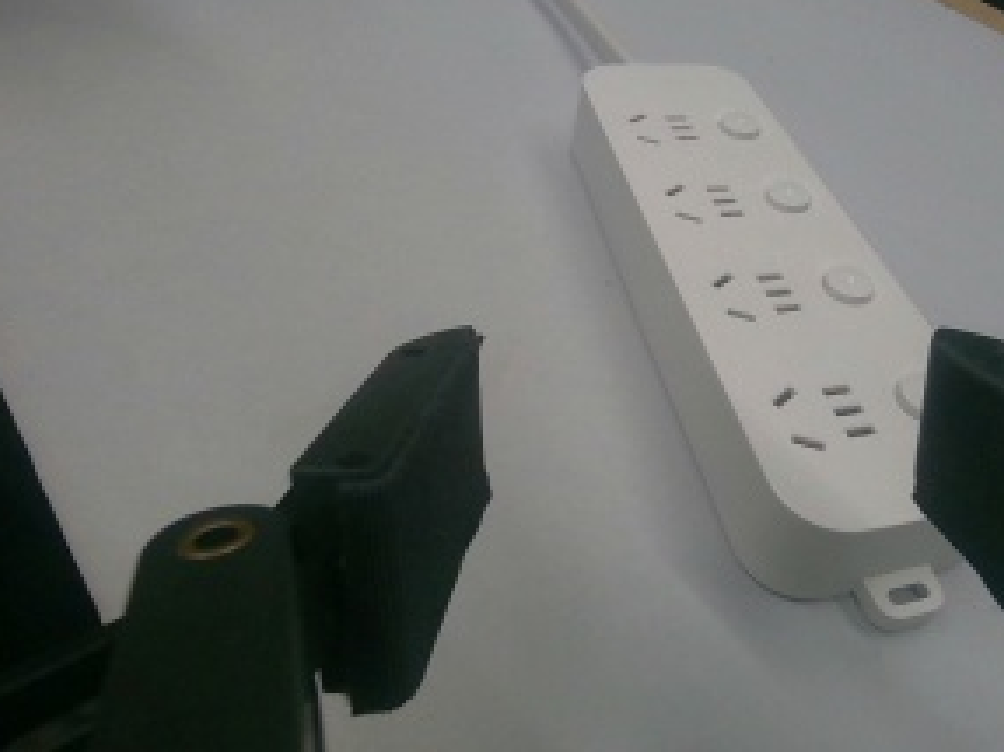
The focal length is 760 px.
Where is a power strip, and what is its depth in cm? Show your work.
Pixel: (781, 323)
Edge pixels: (667, 382), (896, 287)
Apparent size = √((896 - 667)² + (382 - 287)²) = 248 px
Actual size ≈ 7.1 cm
Depth = focal length × actual size / apparent size = 760 × 7.1 / 248 = 21.8 cm
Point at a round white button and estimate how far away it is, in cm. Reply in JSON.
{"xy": [848, 285], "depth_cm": 21.3}
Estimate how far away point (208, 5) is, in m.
0.338
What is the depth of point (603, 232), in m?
0.265
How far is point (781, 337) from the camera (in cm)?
19.7
